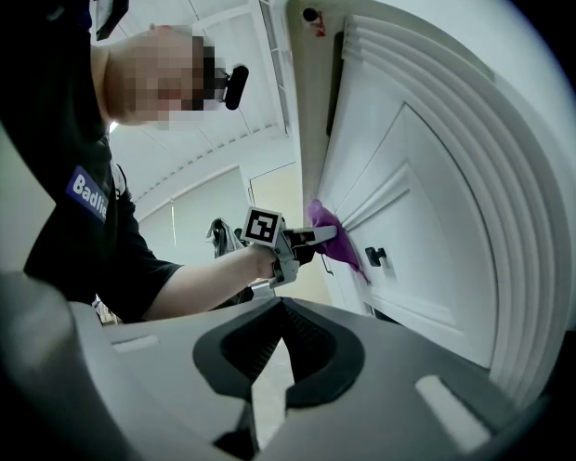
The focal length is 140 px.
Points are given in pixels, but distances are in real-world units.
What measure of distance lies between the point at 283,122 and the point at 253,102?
622 millimetres

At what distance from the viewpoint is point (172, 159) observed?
206.9 cm

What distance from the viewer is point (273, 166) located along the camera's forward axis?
227.6 cm

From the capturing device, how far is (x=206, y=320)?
2.43 inches

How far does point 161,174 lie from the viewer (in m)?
2.228

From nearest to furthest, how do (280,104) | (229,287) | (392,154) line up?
1. (392,154)
2. (229,287)
3. (280,104)

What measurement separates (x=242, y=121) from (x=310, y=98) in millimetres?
2660

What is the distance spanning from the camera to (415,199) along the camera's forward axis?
3.79 inches

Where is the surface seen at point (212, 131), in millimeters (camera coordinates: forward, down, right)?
(1952, -1711, -1315)

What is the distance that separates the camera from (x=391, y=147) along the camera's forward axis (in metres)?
0.098

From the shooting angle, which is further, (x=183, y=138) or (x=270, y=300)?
(x=183, y=138)

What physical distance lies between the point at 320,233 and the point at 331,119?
201mm

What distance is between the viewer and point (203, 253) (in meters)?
2.315

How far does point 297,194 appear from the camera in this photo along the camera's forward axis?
1573 millimetres

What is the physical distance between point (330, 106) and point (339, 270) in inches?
18.07

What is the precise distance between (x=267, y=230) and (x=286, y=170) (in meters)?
1.702

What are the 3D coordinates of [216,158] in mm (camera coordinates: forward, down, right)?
(2396, -1410, -1415)

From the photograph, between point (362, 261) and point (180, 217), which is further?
point (180, 217)

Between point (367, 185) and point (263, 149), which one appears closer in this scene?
point (367, 185)

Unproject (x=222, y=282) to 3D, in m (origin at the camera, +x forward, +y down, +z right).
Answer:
(0.226, 0.091, -0.115)

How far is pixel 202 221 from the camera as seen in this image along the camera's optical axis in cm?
242.3

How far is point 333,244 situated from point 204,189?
2.992m

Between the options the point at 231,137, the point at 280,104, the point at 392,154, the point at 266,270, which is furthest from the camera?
the point at 231,137
